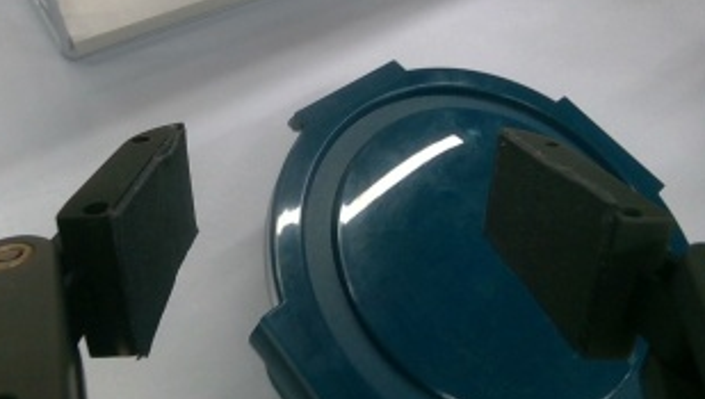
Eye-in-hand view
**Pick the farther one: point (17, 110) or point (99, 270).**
point (17, 110)

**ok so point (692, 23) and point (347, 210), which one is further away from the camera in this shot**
point (692, 23)

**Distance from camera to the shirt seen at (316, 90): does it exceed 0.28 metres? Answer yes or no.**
not in the image

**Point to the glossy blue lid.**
(464, 277)

